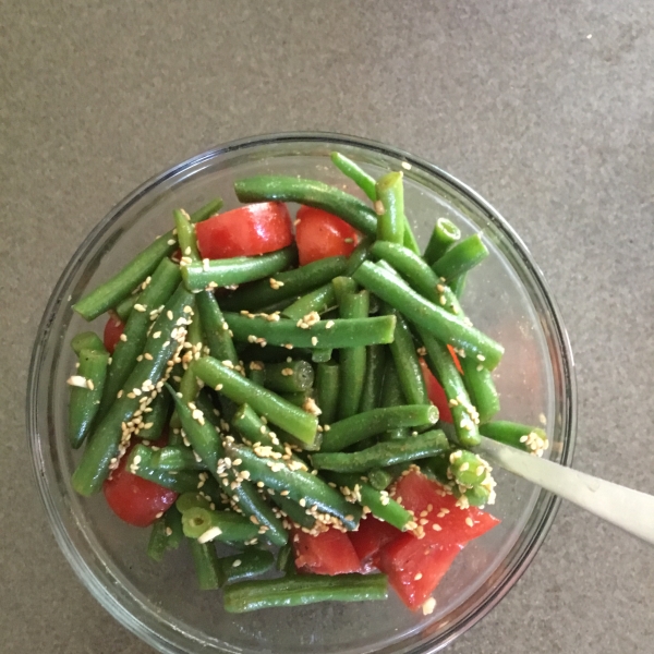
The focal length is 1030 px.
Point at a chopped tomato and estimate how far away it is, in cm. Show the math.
Pixel: (441, 511)
Edges: (397, 483), (480, 535)
Span in the image = √((480 − 397)² + (535 − 483)²) = 98 px
Actual span ≈ 3.2 cm
Depth = focal length × actual span ÷ span in the image = 1030 × 3.2 ÷ 98 = 33.6 cm
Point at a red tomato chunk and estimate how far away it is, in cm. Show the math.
Pixel: (245, 231)
Edges: (197, 242), (290, 221)
Span in the image = √((290 − 197)² + (242 − 221)²) = 95 px
Actual span ≈ 3.2 cm
Depth = focal length × actual span ÷ span in the image = 1030 × 3.2 ÷ 95 = 34.7 cm
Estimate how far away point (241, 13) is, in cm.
41.6
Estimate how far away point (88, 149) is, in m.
0.41
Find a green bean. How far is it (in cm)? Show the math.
Pixel: (129, 399)
Edges: (79, 491), (188, 292)
Span in the image = √((188 − 79)² + (491 − 292)²) = 227 px
Actual span ≈ 7.5 cm
Depth = focal length × actual span ÷ span in the image = 1030 × 7.5 ÷ 227 = 34.0 cm
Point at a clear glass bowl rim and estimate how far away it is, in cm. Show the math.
Pixel: (270, 141)
Edges: (26, 407), (567, 346)
Span in the image = √((567 − 26)² + (407 − 346)²) = 544 px
Actual span ≈ 19.1 cm
Depth = focal length × actual span ÷ span in the image = 1030 × 19.1 ÷ 544 = 36.2 cm
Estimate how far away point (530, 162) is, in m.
0.41
